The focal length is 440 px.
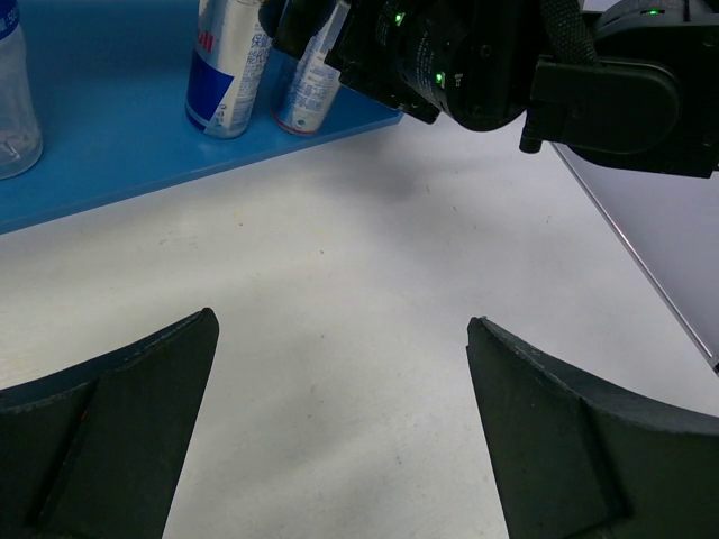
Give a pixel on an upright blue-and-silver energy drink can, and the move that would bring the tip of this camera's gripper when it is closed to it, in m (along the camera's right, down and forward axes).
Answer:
(230, 57), offset (-0.084, -0.170, 0.160)

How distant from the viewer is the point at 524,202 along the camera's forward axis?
1.768 ft

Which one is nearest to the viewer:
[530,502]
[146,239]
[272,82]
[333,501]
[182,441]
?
[530,502]

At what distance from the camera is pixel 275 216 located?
1.208 feet

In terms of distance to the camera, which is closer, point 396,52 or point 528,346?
point 528,346

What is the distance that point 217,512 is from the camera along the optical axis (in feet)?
0.815

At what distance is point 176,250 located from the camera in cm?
31.5

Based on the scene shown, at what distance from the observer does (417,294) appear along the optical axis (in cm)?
39.2

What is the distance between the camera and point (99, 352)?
0.263 metres

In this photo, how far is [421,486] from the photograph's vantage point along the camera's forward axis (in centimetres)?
30.7

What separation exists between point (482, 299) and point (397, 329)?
0.109m

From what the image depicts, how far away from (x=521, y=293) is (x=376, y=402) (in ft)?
0.709

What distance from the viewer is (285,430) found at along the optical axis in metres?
0.287

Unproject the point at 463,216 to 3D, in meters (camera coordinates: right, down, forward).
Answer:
(0.114, -0.061, 0.476)

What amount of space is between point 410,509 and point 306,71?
0.344 meters

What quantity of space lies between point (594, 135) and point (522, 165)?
1.413 feet

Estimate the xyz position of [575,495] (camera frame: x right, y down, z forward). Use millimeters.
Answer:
(38, 39, 76)

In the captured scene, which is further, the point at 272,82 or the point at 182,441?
the point at 272,82
